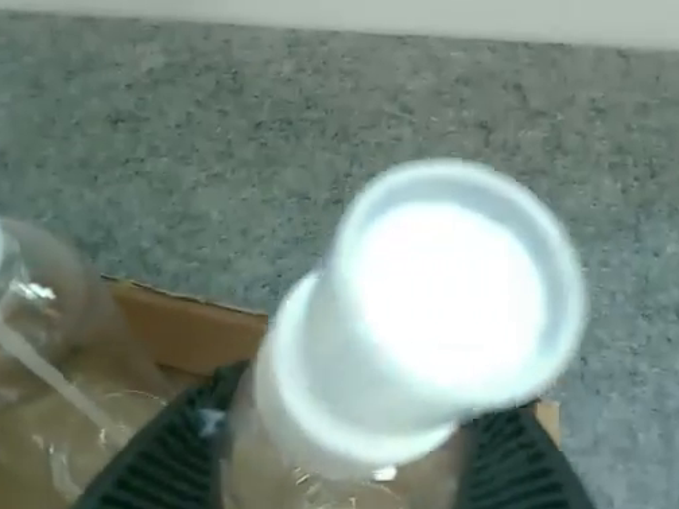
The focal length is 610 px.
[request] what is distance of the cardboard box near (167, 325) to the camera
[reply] Around 0.169m.
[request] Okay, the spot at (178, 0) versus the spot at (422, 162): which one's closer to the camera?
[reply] The spot at (422, 162).
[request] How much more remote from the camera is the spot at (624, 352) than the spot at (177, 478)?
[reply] Around 0.106m.
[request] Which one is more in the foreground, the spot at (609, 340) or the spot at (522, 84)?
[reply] The spot at (609, 340).
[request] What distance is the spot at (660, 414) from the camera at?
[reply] Around 0.186m.
